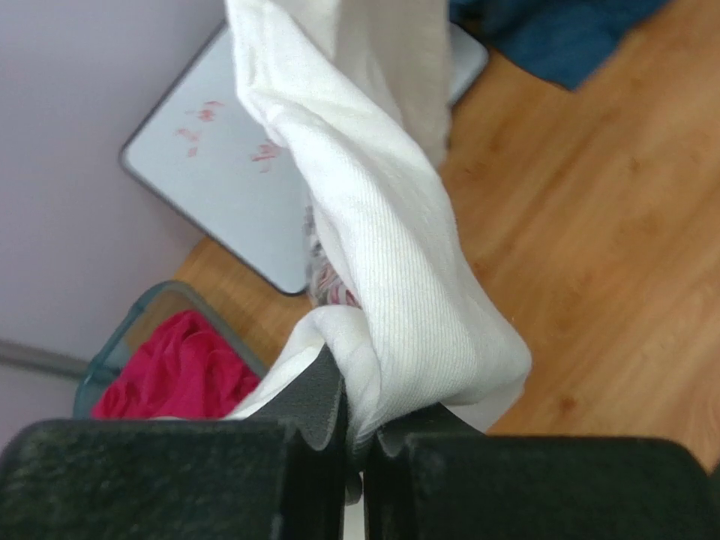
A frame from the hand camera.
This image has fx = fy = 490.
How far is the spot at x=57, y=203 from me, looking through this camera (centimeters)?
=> 63.5 cm, roughly.
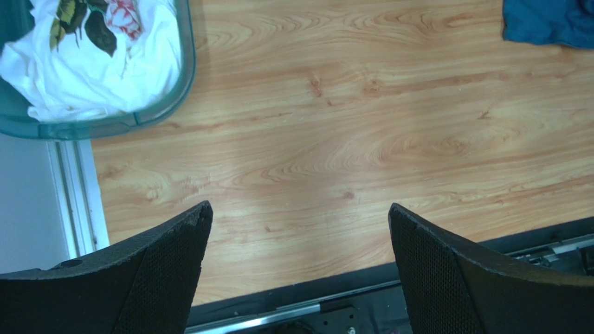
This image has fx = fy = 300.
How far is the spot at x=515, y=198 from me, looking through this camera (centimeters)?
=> 49.9 cm, roughly.
